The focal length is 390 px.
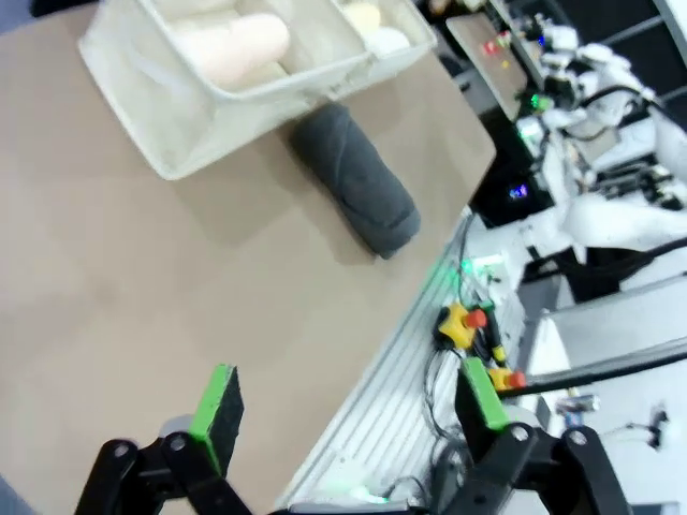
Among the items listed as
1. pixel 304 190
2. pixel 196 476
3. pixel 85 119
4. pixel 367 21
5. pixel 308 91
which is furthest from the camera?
pixel 367 21

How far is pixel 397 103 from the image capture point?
2.336 feet

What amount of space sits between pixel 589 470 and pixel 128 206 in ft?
1.254

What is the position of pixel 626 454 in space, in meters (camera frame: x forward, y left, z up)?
(1.111, -1.120, -0.753)

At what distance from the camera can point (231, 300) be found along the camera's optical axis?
0.376m

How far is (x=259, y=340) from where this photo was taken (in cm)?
38.4

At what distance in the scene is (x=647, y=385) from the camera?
162.2 cm

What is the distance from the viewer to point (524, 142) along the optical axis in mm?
1759

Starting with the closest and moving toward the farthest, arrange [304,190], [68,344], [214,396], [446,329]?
[214,396], [68,344], [304,190], [446,329]

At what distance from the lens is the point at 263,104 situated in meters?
0.345

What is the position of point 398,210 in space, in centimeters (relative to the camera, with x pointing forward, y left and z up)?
(49.0, -7.1, 6.8)

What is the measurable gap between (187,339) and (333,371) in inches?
6.89

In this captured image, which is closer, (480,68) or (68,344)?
(68,344)

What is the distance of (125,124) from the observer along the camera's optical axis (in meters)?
0.336

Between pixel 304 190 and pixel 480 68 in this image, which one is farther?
pixel 480 68

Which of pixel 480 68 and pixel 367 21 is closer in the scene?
pixel 367 21

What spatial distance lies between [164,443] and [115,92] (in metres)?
0.370

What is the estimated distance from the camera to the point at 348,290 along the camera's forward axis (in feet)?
1.600

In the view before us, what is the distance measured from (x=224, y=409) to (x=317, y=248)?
1.190ft

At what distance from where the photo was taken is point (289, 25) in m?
0.476

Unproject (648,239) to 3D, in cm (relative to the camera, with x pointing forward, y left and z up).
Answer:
(69.0, -69.4, 5.5)

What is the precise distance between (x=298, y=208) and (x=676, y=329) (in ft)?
8.207

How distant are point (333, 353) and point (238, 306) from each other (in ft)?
0.419
